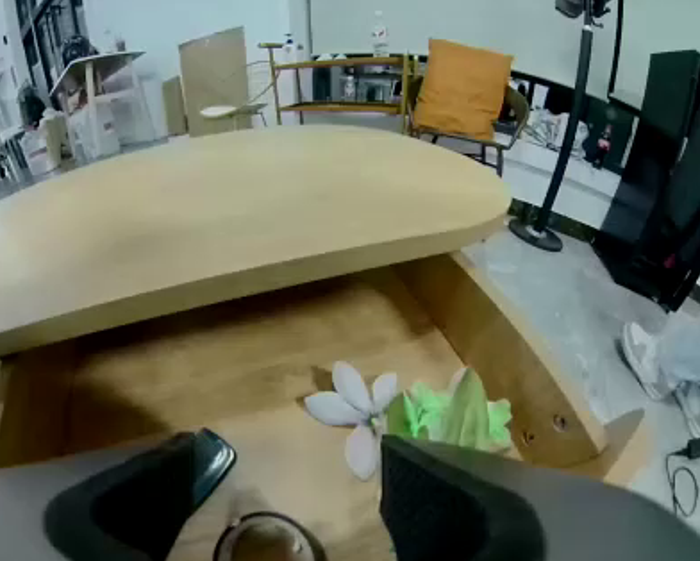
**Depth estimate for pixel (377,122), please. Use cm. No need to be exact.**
Estimated at 148 cm.

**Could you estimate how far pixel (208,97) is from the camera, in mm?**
Its depth is about 1571 mm.

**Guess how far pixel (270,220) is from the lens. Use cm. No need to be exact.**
About 15 cm.

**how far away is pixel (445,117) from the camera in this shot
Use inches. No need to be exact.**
Somewhere near 44 in.

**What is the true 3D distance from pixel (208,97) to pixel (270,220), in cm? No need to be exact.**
The distance is about 214 cm.

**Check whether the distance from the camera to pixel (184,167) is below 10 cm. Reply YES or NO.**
NO.

